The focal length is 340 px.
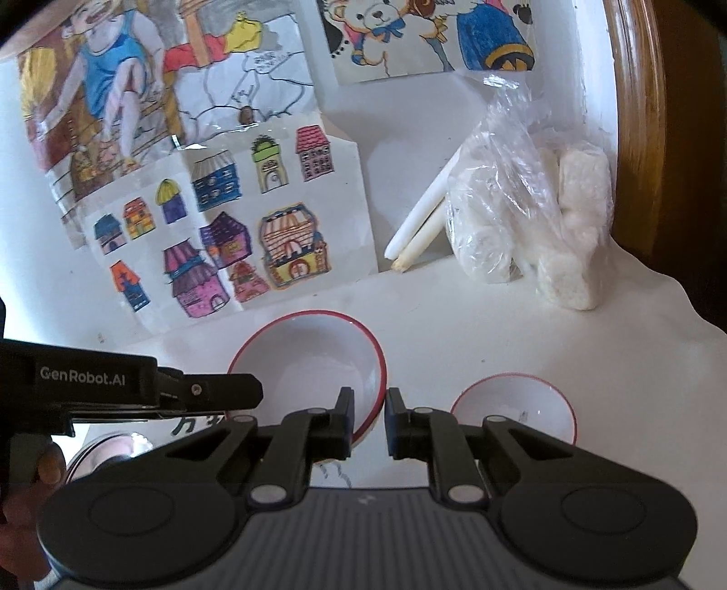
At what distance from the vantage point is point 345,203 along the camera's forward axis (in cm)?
37.8

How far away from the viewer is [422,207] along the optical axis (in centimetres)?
38.6

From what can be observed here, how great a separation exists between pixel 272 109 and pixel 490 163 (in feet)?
0.752

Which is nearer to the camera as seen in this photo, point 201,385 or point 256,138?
point 201,385

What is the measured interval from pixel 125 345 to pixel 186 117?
1.148 ft

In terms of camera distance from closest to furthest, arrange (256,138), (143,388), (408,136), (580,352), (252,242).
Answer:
(143,388), (580,352), (256,138), (408,136), (252,242)

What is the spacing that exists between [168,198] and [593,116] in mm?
564

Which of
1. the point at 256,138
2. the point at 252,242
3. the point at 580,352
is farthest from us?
the point at 252,242

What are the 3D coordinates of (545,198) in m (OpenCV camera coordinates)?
(0.156, -0.102, 0.256)

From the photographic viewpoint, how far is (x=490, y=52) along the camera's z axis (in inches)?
11.34

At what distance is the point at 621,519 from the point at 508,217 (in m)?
0.312

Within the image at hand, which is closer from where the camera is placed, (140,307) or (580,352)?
(580,352)

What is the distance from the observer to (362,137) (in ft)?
1.102

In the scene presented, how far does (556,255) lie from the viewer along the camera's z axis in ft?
0.898

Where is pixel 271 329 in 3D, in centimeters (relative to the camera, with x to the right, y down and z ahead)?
(-5.2, 0.8, 17.6)

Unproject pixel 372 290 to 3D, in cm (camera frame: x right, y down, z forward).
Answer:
(0.5, -2.8, 40.0)

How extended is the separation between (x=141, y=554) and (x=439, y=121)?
415mm

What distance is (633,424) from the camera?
0.191 metres

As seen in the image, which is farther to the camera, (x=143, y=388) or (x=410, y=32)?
(x=410, y=32)

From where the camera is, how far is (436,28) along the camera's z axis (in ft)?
0.877

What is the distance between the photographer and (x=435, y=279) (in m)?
0.391

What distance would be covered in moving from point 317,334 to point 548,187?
0.235 metres

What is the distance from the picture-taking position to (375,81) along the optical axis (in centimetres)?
30.0
